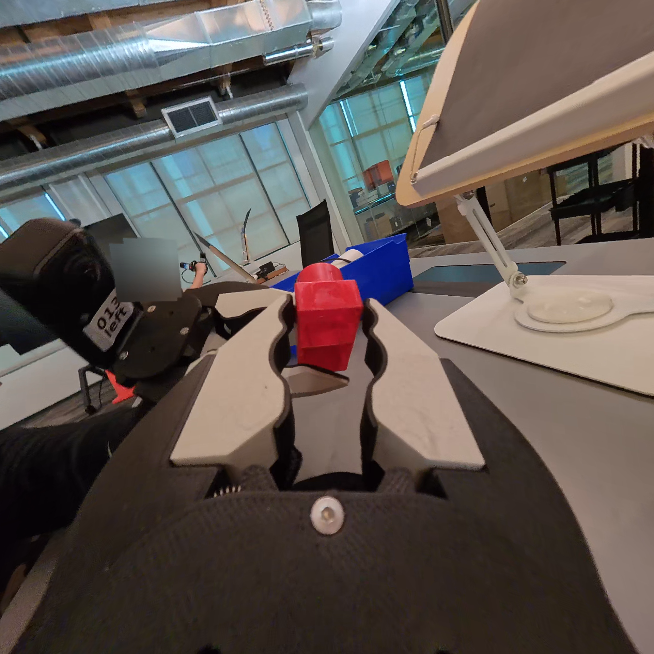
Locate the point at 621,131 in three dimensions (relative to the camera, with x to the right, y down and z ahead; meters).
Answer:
(0.163, -0.108, 0.152)

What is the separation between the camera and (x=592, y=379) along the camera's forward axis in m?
0.196

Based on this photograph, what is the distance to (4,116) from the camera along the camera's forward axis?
2.354m

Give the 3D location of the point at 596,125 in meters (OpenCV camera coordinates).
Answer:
(0.154, -0.115, 0.157)

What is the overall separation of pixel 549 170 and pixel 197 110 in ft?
13.986

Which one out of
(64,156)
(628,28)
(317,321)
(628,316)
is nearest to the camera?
(317,321)

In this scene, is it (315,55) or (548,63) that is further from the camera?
(315,55)

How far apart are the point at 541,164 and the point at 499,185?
359.3 cm

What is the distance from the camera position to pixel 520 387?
0.220 m

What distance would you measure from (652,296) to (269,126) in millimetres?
5989

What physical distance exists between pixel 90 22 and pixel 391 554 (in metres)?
4.229

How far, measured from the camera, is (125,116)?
12.443 feet

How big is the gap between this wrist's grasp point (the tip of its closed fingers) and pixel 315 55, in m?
4.736

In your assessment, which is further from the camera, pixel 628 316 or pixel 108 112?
pixel 108 112

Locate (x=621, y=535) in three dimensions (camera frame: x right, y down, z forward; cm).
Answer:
(13.3, 9.4, 12.4)

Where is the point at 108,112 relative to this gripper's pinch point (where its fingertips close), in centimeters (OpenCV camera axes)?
(-293.0, -286.0, 352.6)

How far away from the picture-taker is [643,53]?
147 mm

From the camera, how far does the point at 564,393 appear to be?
19.8cm

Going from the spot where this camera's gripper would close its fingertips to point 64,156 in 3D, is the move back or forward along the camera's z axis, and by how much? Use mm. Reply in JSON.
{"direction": "forward", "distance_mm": 3229}

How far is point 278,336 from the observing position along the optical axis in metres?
0.102

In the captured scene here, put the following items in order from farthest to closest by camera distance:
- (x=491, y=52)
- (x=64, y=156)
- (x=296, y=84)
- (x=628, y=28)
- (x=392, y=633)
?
(x=296, y=84) > (x=64, y=156) > (x=491, y=52) > (x=628, y=28) > (x=392, y=633)

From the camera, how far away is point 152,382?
0.177 meters

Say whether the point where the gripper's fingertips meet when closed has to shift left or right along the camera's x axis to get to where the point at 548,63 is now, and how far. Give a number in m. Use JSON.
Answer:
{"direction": "right", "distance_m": 0.161}

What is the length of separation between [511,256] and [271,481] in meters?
0.555

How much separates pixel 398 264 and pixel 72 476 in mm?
502

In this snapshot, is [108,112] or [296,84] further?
[296,84]

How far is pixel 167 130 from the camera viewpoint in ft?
12.273
